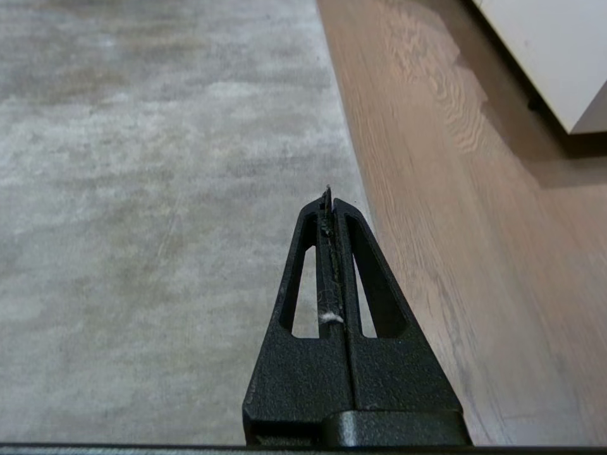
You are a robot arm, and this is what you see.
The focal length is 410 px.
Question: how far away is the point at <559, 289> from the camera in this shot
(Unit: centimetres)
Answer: 82.6cm.

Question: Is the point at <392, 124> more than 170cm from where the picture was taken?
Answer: nope

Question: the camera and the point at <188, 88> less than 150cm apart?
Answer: yep

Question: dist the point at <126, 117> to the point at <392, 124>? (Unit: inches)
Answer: I get 28.4in.

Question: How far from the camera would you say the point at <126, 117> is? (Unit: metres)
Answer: Close to 1.105m.

